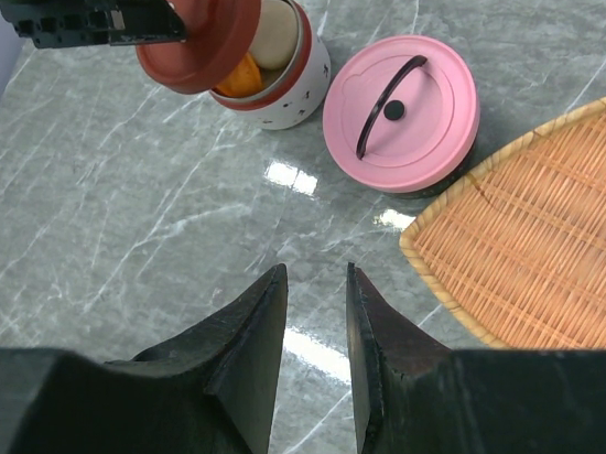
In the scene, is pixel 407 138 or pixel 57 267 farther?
pixel 57 267

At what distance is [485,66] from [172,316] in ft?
1.330

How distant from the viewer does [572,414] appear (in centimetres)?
2.9

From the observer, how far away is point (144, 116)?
0.539 m

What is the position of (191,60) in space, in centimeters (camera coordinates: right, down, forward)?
(-8.2, -12.3, 32.3)

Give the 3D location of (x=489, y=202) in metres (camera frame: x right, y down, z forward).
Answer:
(0.154, -0.020, 0.347)

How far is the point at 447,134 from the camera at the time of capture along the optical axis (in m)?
0.309

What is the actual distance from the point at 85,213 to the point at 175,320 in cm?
19.5

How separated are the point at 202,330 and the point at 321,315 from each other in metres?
0.330

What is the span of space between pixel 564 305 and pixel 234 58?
313mm

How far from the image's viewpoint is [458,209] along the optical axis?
1.146 feet

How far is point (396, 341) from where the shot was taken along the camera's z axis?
0.270 feet

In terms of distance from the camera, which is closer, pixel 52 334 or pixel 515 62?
pixel 515 62

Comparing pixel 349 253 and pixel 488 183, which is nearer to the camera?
pixel 488 183

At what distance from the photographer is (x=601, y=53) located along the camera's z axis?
1.128 feet

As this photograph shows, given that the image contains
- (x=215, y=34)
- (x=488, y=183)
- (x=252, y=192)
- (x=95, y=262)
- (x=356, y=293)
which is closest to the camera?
(x=356, y=293)

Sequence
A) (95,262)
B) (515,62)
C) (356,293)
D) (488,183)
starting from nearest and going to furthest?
(356,293), (488,183), (515,62), (95,262)

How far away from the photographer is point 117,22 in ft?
0.775

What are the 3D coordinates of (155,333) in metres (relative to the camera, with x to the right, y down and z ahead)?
(-0.161, 0.117, 0.488)

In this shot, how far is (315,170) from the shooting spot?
1.430ft

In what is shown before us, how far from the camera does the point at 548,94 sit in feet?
1.170

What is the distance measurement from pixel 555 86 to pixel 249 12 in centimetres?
26.1

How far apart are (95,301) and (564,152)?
1.698ft
